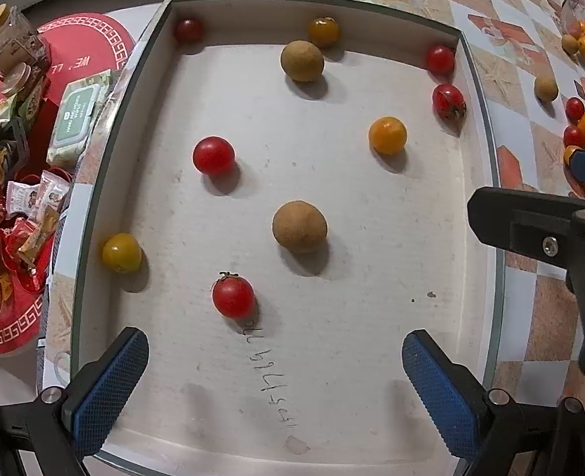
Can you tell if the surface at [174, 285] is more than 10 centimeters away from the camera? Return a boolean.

True

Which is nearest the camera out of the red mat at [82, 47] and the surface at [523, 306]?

The surface at [523, 306].

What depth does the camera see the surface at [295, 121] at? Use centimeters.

17.2 centimeters.

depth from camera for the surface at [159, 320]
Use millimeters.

150 millimeters.

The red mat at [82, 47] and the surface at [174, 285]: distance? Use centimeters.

60.1 centimeters.

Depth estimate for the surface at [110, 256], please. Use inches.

5.3 inches.

